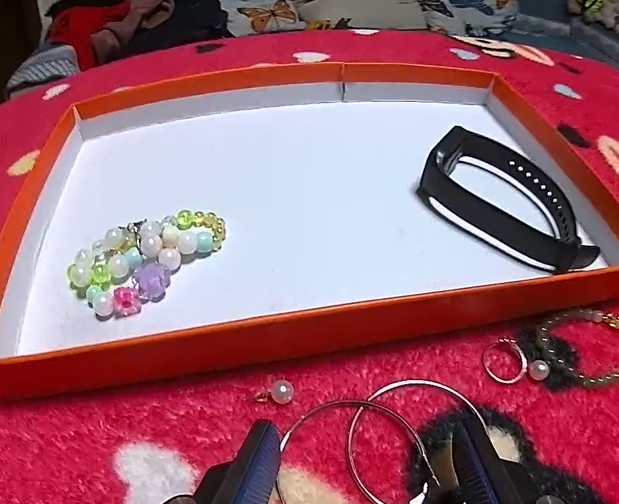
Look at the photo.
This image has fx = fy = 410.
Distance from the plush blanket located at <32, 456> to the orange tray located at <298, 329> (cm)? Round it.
It comes to 12 cm.
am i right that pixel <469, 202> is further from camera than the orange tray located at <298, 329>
yep
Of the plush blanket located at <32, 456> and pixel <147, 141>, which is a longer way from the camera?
Probably pixel <147, 141>.
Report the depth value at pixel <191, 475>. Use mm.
The camera is 115 mm from pixel <191, 475>.
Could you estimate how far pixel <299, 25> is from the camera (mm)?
1436 mm from the camera.
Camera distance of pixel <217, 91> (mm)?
Somewhere near 253 mm.
